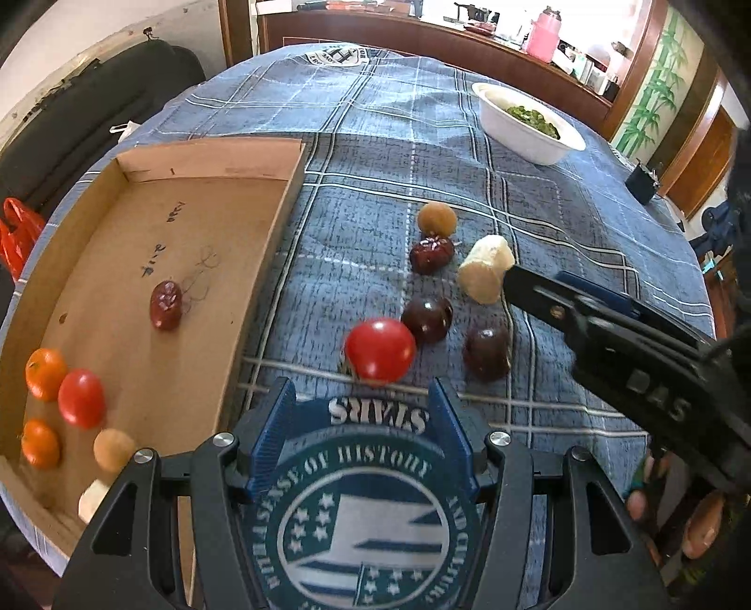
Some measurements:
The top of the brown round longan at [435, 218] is 2 cm above the table.
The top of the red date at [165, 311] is 2 cm above the table.
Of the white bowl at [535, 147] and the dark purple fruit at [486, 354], the dark purple fruit is less tall.
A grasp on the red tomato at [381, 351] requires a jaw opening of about 3 cm.
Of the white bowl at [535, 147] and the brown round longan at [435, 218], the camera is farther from the white bowl.
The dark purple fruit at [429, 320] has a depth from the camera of 14 cm.
